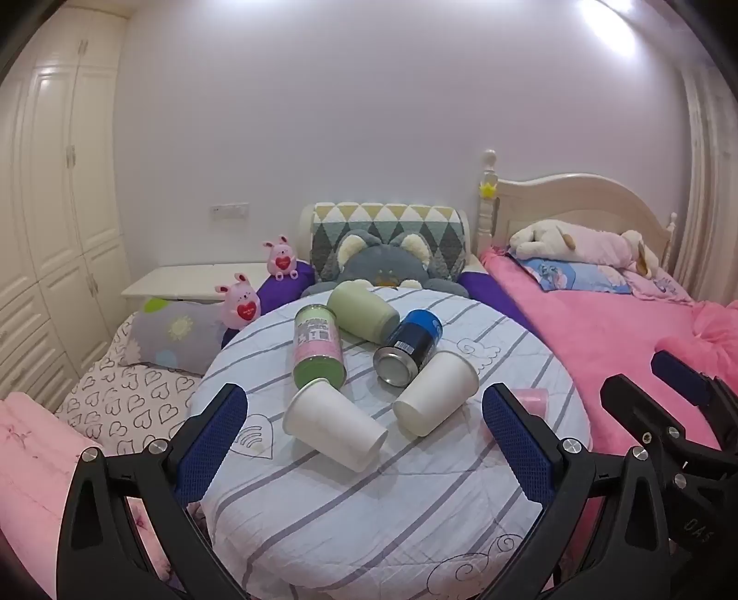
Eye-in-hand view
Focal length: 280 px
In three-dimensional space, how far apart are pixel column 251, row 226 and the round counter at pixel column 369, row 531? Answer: about 1483 mm
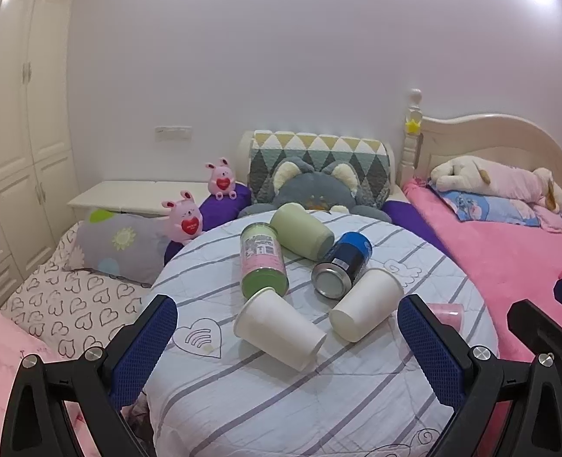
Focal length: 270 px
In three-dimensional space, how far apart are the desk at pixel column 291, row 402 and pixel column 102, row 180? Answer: about 1957 mm
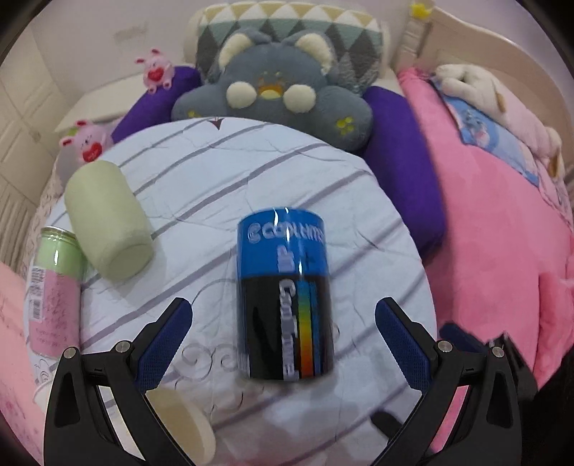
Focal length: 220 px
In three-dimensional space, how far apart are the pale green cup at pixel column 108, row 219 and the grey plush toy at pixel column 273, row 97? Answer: about 606 mm
